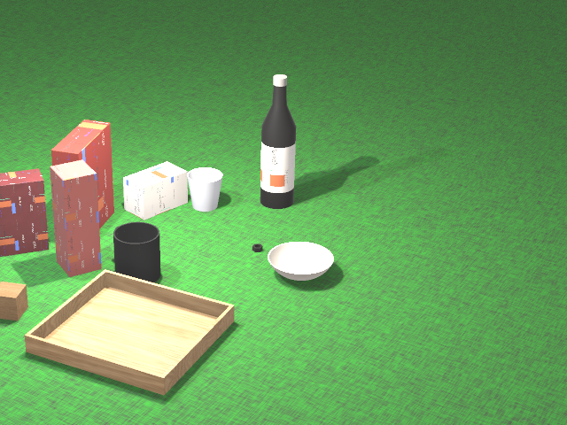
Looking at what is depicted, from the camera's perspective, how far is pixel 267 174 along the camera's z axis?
2.57 m

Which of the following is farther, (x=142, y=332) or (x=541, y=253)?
(x=541, y=253)

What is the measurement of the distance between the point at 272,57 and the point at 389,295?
1375 mm

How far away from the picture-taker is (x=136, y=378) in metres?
1.99

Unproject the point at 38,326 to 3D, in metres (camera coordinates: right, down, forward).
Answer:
(-0.441, 0.205, 2.088)

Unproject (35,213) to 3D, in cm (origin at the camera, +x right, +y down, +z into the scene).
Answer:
(-50.4, 0.3, 236.0)

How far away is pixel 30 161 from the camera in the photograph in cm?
278.5

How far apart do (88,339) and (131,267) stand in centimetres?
20.7

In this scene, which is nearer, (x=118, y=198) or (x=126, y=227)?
(x=126, y=227)

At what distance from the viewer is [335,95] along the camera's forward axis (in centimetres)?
322.2

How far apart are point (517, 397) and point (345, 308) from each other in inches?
15.55

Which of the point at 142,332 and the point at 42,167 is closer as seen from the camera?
the point at 142,332

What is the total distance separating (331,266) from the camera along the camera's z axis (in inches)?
93.57

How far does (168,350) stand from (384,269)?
1.697 feet

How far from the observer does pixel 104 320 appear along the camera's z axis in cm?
216.9

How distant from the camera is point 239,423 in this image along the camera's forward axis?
1.91 meters

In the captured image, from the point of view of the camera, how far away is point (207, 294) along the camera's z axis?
2.27 meters
